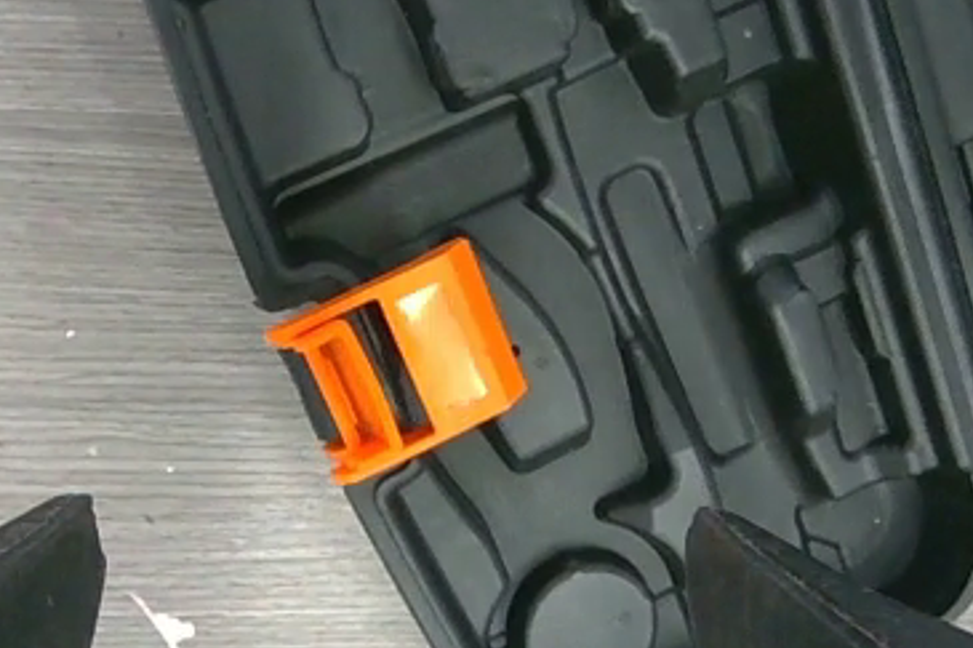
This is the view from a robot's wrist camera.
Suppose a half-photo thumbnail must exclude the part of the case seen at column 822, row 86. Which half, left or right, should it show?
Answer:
left
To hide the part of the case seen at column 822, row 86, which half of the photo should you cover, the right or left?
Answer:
right
